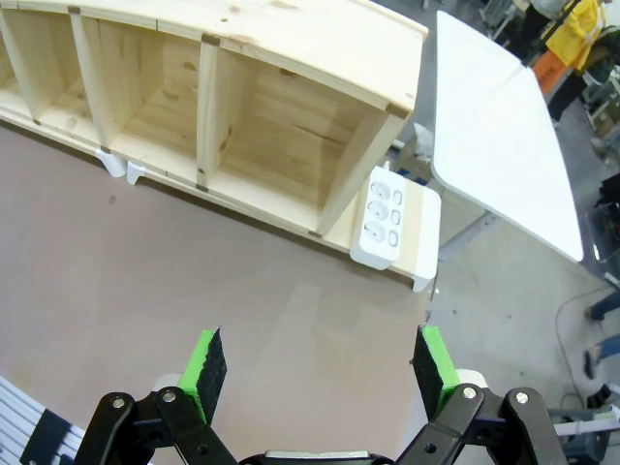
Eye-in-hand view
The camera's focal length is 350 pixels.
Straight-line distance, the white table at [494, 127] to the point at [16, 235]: 50 inches.
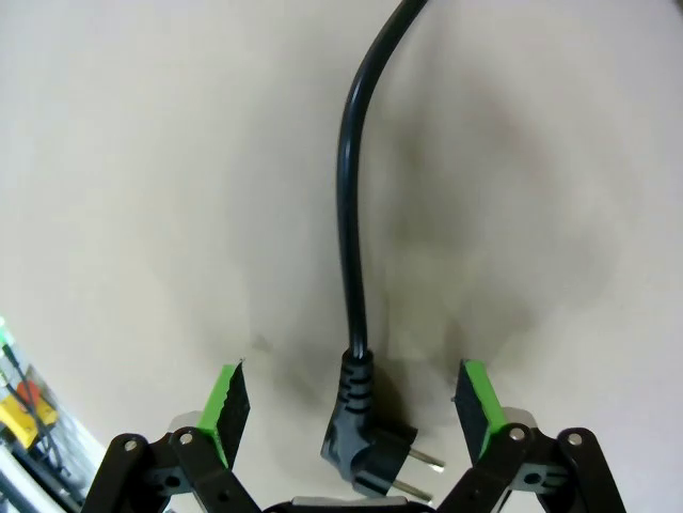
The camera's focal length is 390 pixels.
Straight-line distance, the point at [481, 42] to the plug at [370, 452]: 6 inches.
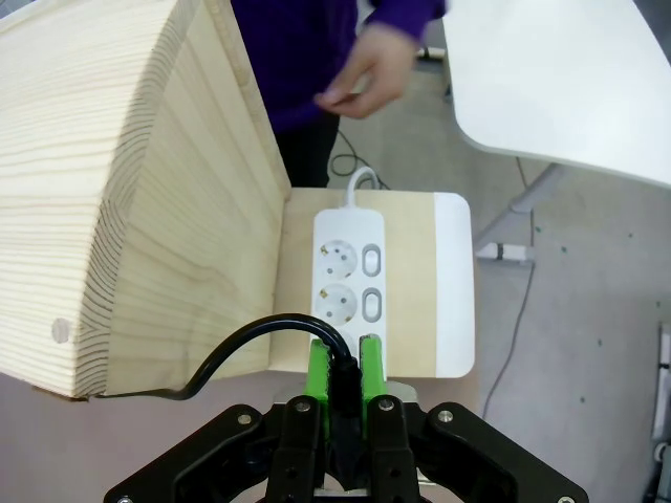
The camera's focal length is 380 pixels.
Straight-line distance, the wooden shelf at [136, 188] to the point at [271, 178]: 8 inches.
